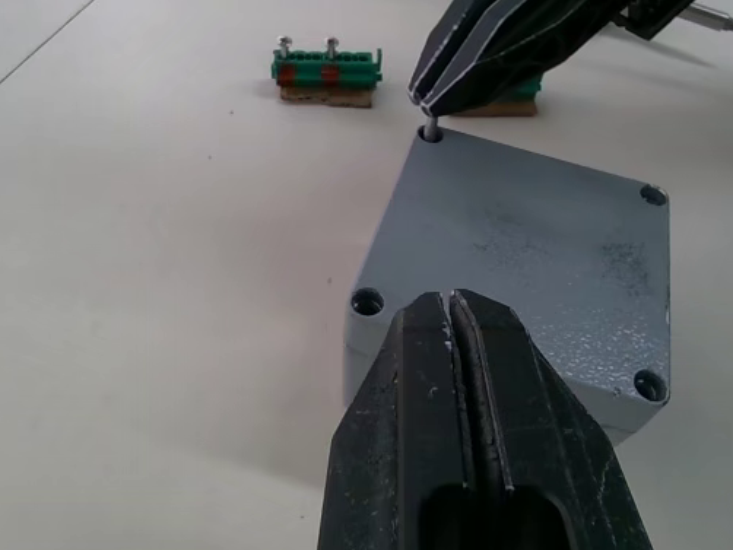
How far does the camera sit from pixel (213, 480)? About 15.3 cm.
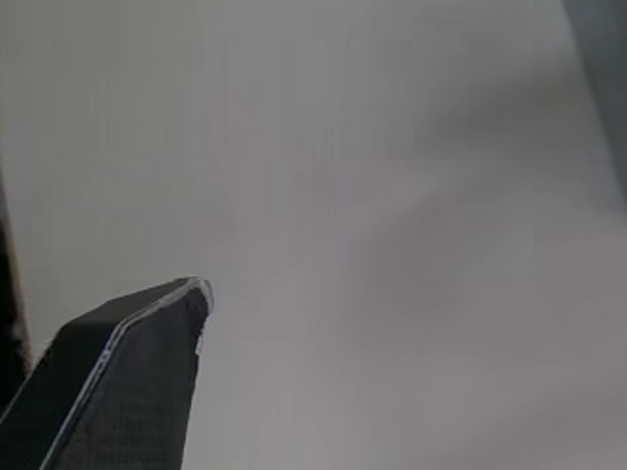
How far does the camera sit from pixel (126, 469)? About 7.3 cm.
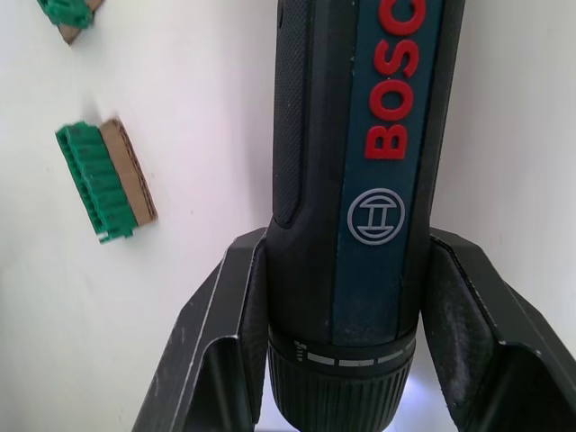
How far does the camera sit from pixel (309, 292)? About 7.5 cm.
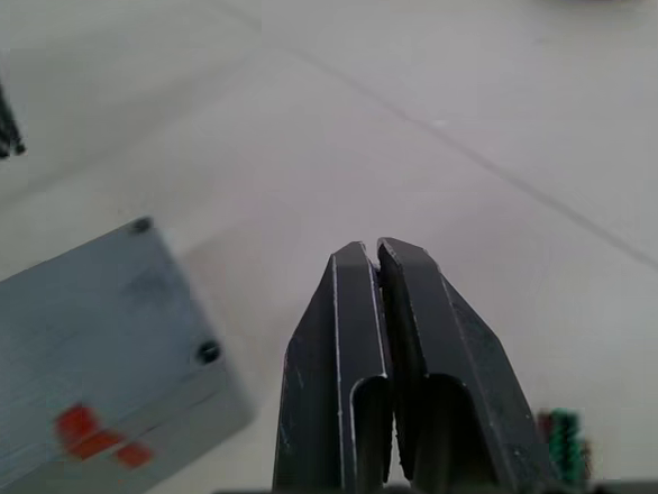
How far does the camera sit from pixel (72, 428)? About 11.8 cm.
